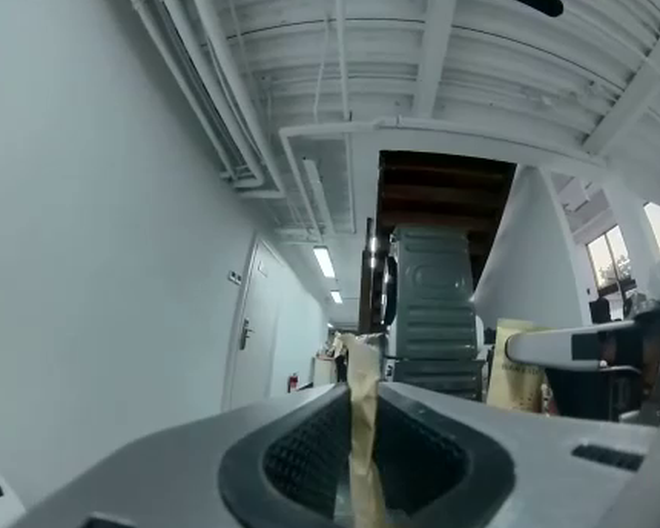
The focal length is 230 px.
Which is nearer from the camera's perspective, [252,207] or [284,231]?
[252,207]

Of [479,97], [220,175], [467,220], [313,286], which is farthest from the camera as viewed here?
[313,286]

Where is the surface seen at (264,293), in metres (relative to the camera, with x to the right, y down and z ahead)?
(-0.794, 0.358, 2.786)

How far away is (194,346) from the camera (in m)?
1.618

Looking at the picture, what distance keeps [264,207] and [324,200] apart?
2.735 feet

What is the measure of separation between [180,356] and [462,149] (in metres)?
2.613

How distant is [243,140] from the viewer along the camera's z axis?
1.588m

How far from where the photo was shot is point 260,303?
2683mm

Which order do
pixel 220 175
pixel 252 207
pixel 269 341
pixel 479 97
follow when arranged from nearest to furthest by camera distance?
pixel 479 97
pixel 220 175
pixel 252 207
pixel 269 341

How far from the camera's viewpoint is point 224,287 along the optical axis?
203.9 centimetres

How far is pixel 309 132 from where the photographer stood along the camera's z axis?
1511 mm

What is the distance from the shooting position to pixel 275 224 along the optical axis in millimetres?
2991

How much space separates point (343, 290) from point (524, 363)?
4.936m

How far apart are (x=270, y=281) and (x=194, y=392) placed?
1614 millimetres

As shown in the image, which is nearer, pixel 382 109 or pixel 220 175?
pixel 382 109

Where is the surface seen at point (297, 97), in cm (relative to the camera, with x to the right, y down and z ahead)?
(-27.5, -125.3, 155.9)

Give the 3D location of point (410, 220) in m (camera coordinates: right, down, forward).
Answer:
(0.778, -0.435, 2.156)

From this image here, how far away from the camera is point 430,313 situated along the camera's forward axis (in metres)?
1.183

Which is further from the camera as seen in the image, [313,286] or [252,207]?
[313,286]

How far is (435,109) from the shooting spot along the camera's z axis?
1524 mm

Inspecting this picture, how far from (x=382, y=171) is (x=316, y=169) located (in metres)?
0.556

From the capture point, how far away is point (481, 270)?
2.249m

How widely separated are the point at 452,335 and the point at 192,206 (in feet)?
6.344
